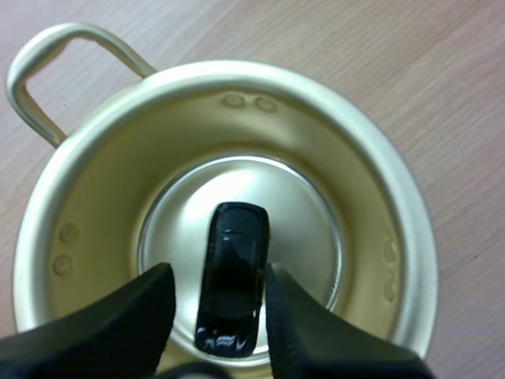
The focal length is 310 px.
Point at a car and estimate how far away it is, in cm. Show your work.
Pixel: (233, 276)
Endpoints: (223, 356), (242, 203)
Apparent size = sqrt((242 - 223)**2 + (356 - 203)**2) = 154 px
True size ~ 6.0 cm
Depth = focal length * true size / apparent size = 310 * 6.0 / 154 = 12.1 cm
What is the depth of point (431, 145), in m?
0.182
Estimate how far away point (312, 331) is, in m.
0.064
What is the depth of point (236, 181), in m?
0.186
